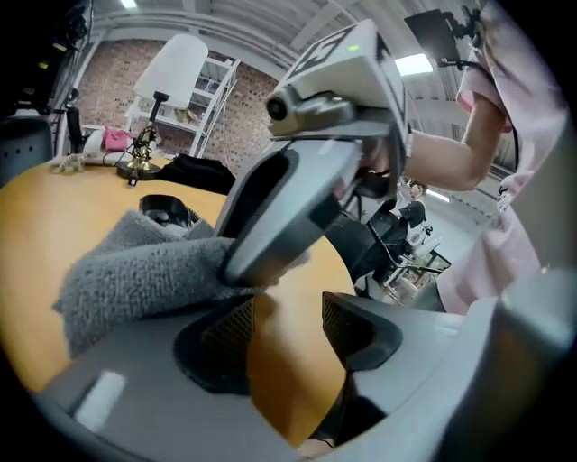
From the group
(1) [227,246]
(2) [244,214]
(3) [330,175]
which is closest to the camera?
(3) [330,175]

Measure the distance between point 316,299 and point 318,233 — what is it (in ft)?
0.505

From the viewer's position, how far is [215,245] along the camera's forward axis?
0.084 meters

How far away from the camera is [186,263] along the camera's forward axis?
0.211ft

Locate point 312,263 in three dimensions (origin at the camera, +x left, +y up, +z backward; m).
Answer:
(-0.055, -0.076, -0.282)

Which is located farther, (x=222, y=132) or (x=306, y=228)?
(x=222, y=132)

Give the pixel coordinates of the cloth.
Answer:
(135, 272)

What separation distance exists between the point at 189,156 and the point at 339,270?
773 mm

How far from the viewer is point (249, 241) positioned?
0.079 metres

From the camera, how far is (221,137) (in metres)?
1.855

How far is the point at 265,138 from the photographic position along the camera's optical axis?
2.123 meters

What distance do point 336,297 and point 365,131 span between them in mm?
95

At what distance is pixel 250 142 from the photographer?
6.771 ft

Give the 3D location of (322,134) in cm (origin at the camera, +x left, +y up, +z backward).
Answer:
(-2.4, 6.4, -8.1)

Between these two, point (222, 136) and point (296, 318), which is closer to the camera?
point (296, 318)

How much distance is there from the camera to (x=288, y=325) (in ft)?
0.447

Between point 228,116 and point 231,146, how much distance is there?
502 mm

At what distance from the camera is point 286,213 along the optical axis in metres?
0.074
